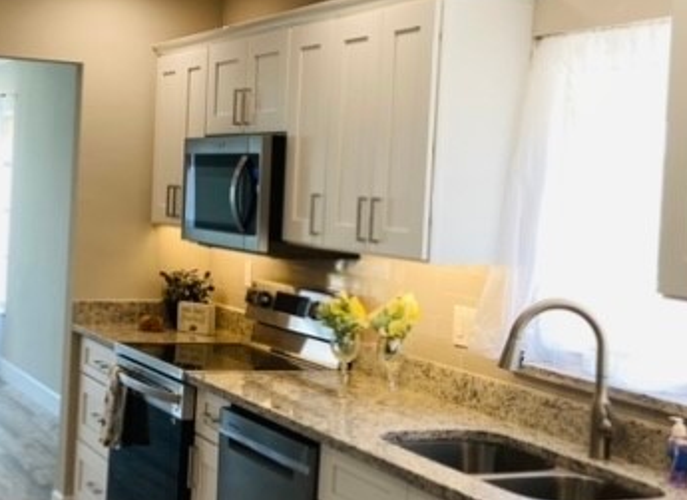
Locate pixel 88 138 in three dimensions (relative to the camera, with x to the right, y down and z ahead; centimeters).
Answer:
(-112, -49, 506)

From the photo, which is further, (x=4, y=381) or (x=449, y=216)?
(x=4, y=381)

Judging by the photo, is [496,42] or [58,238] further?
[58,238]

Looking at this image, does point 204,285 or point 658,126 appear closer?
point 658,126

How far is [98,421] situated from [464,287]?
6.15ft

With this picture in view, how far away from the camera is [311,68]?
4.02m

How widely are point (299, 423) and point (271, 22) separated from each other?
1.61m

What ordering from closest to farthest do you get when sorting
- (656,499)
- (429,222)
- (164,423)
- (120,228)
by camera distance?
(656,499), (429,222), (164,423), (120,228)

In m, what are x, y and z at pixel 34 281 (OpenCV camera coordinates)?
(-2.11, 0.22, 7.85)

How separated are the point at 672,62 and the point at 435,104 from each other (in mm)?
923

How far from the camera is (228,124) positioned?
4544mm

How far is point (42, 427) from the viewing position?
7.24 m

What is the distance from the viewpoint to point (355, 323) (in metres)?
3.85

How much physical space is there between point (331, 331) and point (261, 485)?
0.65 meters

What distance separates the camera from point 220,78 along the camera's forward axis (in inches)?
182

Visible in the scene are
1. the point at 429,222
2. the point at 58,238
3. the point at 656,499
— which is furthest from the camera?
the point at 58,238

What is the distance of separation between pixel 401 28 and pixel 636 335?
112cm

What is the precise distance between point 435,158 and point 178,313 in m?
2.02

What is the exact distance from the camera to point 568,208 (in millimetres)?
3402

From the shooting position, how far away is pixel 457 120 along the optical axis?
11.2 feet

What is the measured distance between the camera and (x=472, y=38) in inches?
134

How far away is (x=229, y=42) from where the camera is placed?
4.55m

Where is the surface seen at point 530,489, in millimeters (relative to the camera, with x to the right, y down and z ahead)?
(478, 618, 3127)
